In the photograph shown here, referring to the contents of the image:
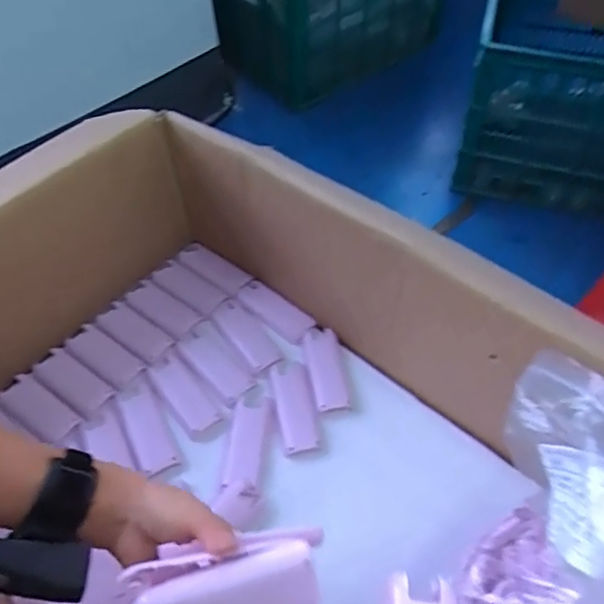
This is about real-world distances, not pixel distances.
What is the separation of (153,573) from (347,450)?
28.6cm

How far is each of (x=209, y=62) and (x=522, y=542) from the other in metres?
1.511

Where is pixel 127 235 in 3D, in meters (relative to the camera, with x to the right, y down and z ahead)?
(-0.188, -0.072, 0.600)

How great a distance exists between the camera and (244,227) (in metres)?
0.641

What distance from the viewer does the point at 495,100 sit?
1.237 m

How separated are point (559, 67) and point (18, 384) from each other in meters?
1.154

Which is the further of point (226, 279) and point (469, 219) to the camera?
point (469, 219)

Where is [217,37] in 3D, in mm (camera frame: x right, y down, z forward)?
(-239, -745, 1573)

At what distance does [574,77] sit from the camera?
1157 millimetres

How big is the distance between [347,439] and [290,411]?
66 millimetres

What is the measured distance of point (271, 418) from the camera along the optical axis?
59.1cm

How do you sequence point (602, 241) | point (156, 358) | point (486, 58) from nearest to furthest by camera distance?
point (156, 358) → point (486, 58) → point (602, 241)

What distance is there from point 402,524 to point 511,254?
3.462ft

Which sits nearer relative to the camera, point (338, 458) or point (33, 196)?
point (33, 196)

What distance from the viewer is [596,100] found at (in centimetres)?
117.5

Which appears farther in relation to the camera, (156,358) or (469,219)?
(469,219)

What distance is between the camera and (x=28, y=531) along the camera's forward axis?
372 millimetres

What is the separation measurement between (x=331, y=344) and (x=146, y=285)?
247 millimetres

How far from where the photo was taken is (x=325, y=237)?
1.903ft

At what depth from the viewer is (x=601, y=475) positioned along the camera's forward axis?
320 millimetres

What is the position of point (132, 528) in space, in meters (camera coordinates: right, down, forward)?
(-0.120, 0.160, 0.395)

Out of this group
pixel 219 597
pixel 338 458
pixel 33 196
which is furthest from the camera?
pixel 338 458

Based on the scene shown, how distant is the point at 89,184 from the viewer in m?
0.518
